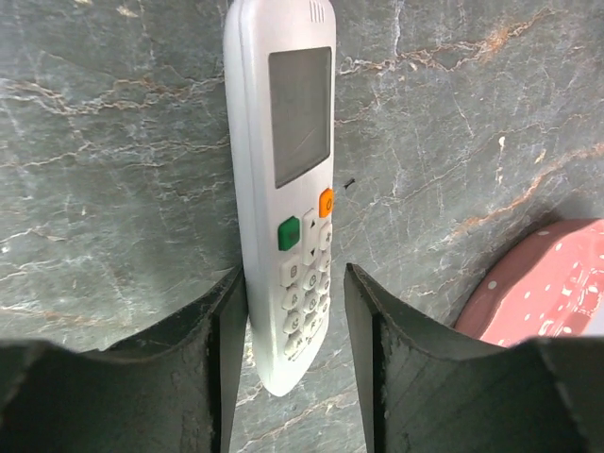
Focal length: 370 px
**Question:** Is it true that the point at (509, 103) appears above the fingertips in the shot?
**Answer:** Yes

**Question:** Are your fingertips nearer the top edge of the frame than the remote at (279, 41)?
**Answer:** No

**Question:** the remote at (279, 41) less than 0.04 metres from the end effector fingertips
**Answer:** No

